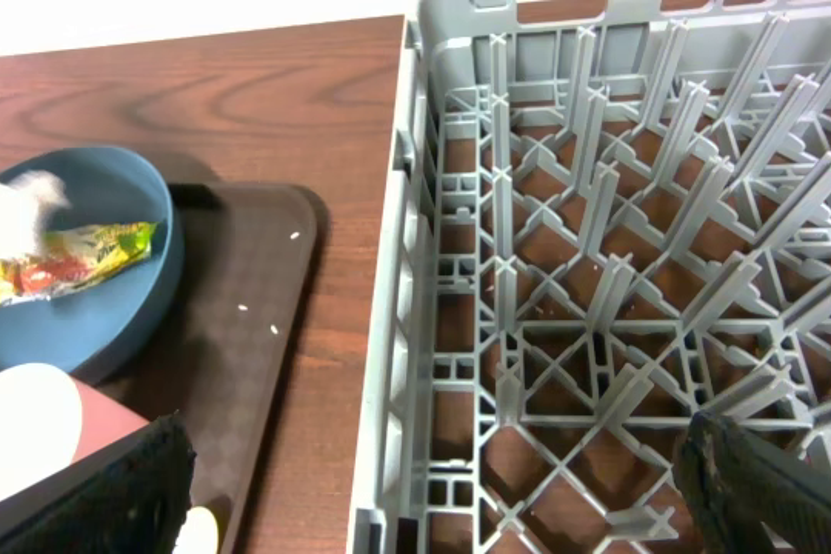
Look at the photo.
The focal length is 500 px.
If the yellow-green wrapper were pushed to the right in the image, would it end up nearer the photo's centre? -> Yes.
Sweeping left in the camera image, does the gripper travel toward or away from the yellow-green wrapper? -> Toward.
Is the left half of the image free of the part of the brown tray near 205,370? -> No.
